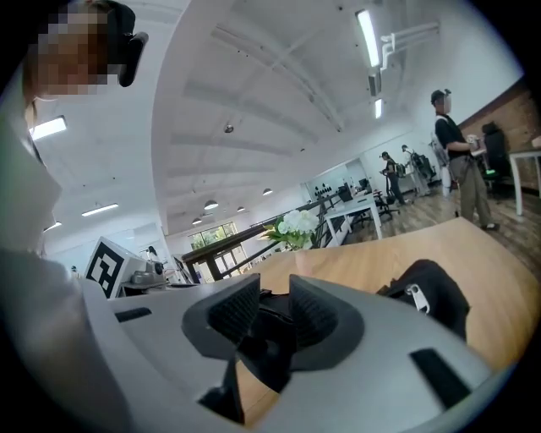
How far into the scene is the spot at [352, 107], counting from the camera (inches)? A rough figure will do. approximately 119 in
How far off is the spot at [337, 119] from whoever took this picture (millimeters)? approximately 3584 mm
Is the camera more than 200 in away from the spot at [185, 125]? no
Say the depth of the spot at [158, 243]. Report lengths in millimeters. approximately 3660 mm
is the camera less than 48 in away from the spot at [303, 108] no
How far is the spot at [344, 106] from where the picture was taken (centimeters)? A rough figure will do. approximately 294 cm
